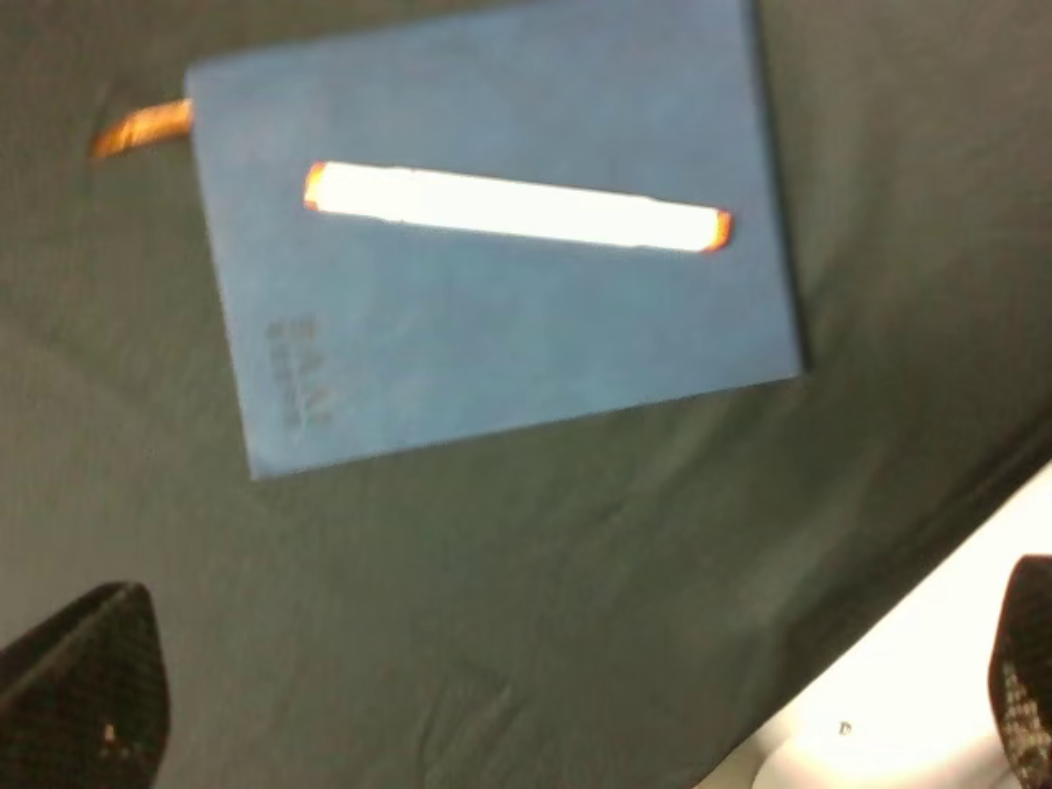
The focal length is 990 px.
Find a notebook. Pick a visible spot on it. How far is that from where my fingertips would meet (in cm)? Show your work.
Where the fingertips would meet: pixel (562, 643), depth ≈ 12.4 cm
Notebook: pixel (385, 332), depth ≈ 37.5 cm
Forward = object depth − fingertip depth = 37.5 − 12.4 = 25.1 cm
Right of the fingertips ≈ -6.0 cm
Down from the fingertips ≈ -5.6 cm
Total distance = √(forward² + right² + down²) = √(25.1² + (-6.0)² + (-5.6)²) = 26.4 cm
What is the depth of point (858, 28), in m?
0.387
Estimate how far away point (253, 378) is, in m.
0.377
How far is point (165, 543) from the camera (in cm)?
39.6
